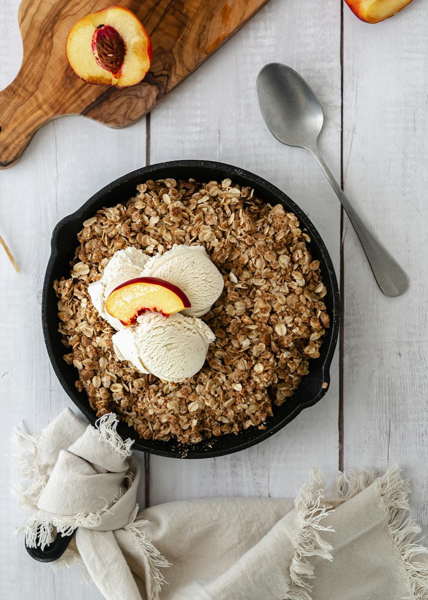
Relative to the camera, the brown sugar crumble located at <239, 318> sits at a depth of 23 in.
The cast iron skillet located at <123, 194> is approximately 9 in in width.
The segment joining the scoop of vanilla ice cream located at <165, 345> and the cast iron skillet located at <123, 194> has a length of 5 in.
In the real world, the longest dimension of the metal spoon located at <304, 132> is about 8 in.
